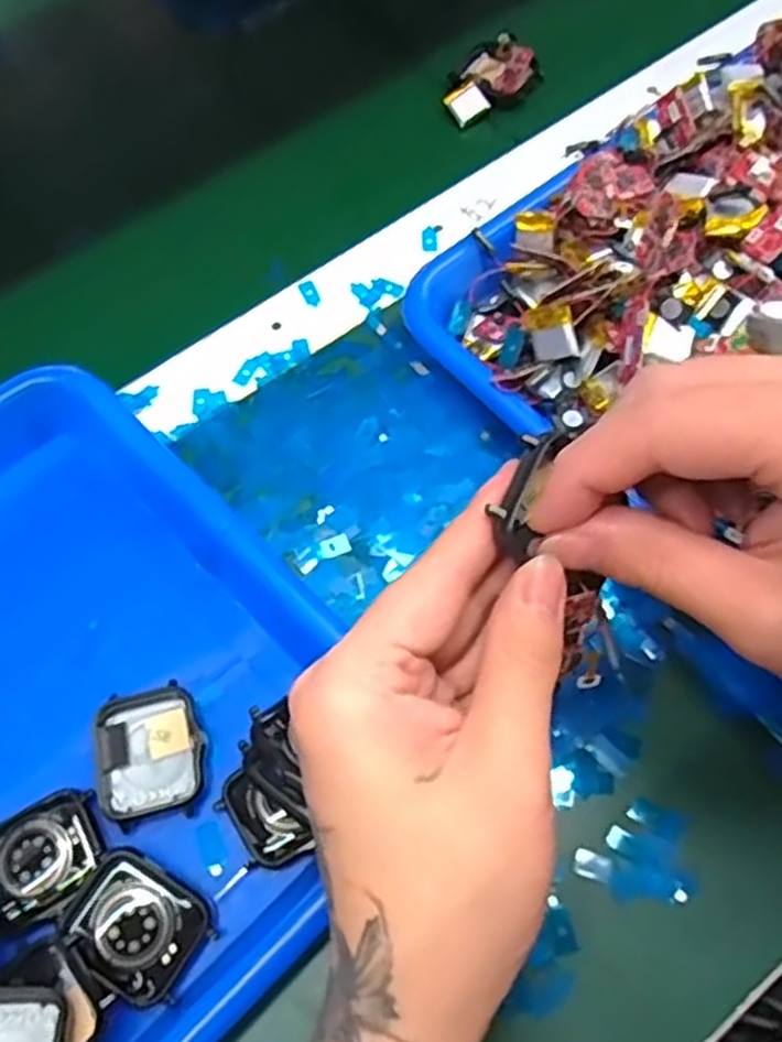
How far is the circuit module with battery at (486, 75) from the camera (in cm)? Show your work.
Edge pixels: (444, 108), (533, 49)
Real span ≈ 6.0 cm
Span in the image = sqrt((533 - 444)^2 + (108 - 49)^2) = 107 px
Focal length ≈ 820 px
Distance from the camera = focal length * real span / span in the image = 820 * 6.0 / 107 = 46.0 cm
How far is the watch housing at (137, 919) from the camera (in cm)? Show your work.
Edge pixels: (172, 876), (96, 981)
Real span ≈ 4.2 cm
Span in the image = sqrt((172 - 96)^2 + (981 - 876)^2) = 130 px
Distance from the camera = focal length * real span / span in the image = 820 * 4.2 / 130 = 26.5 cm
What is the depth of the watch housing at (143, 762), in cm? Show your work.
Edge pixels: (151, 690), (150, 816)
Real span ≈ 4.6 cm
Span in the image = sqrt((151 - 150)^2 + (816 - 690)^2) = 126 px
Distance from the camera = focal length * real span / span in the image = 820 * 4.6 / 126 = 29.9 cm
